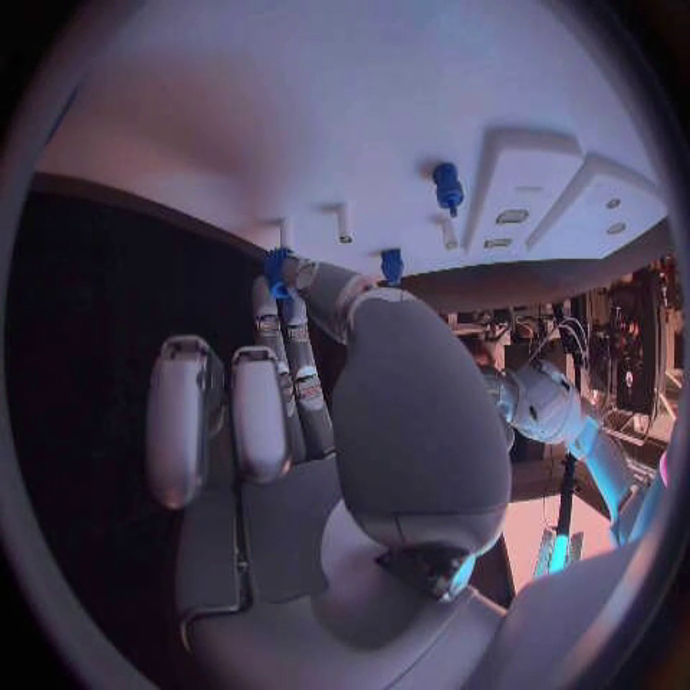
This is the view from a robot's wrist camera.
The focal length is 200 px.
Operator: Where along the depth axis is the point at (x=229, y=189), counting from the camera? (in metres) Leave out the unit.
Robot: 0.081
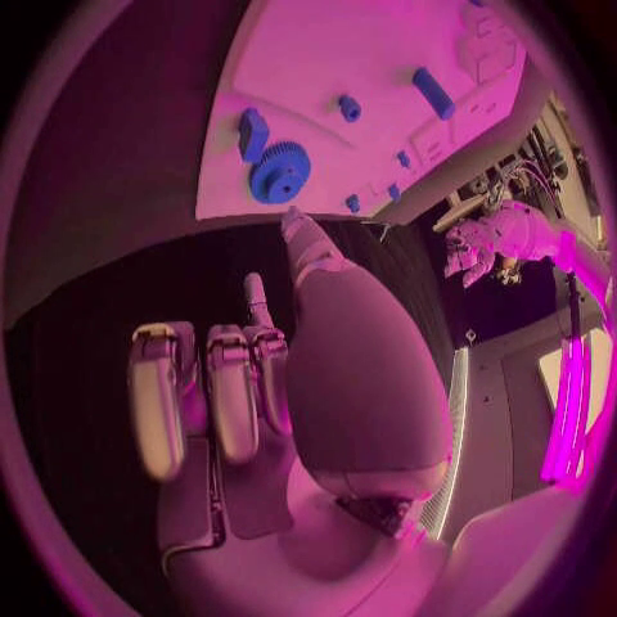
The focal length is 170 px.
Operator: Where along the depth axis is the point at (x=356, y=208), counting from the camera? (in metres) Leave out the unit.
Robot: 0.263
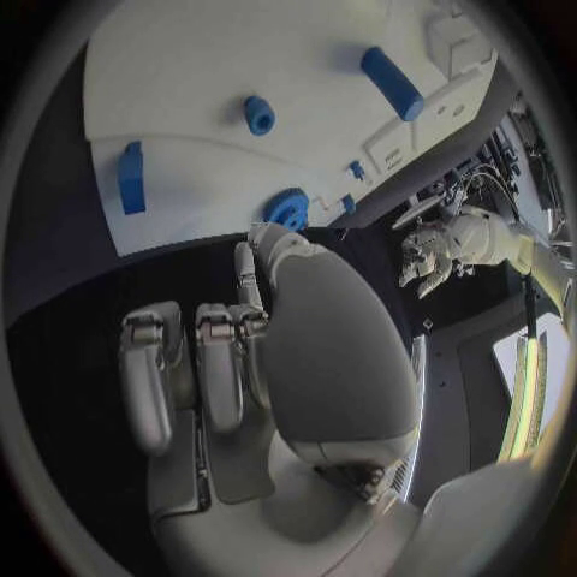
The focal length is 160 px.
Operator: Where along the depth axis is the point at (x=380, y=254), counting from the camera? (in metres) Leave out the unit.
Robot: 2.006
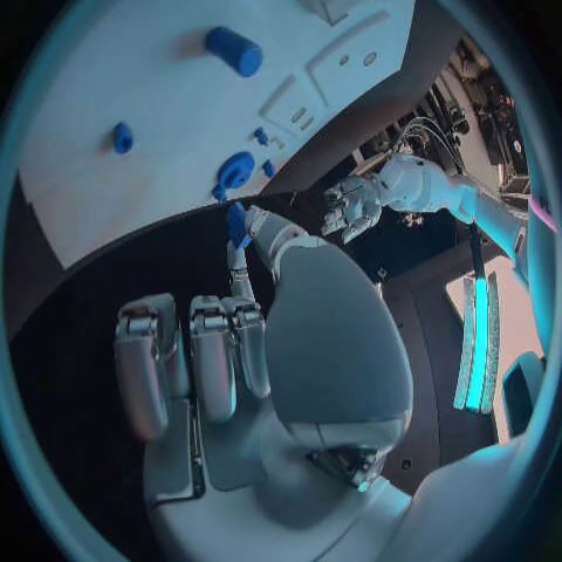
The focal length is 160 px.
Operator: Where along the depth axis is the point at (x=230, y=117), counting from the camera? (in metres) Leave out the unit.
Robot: 0.124
